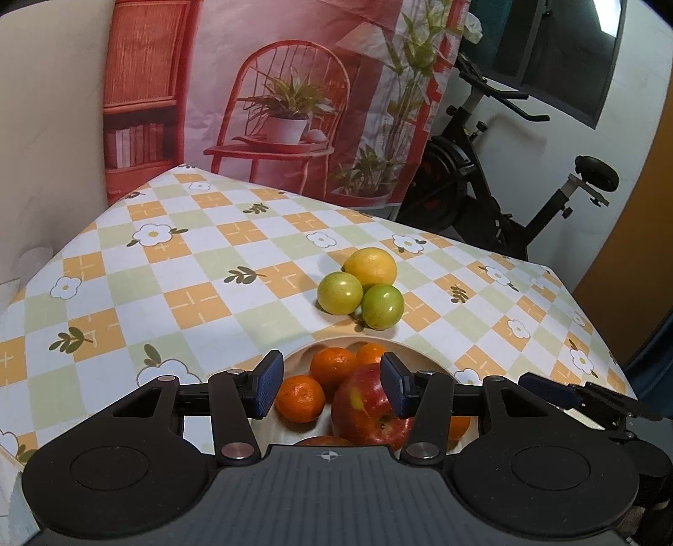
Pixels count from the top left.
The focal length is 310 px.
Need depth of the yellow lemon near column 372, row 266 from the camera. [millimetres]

~346 millimetres

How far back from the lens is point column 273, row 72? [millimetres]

~713 millimetres

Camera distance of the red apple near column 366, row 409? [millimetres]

~183 millimetres

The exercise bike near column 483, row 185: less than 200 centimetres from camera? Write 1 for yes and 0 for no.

1

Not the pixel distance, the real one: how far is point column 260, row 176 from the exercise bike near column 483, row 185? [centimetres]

~94.3 centimetres

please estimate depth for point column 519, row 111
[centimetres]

~112.0 centimetres

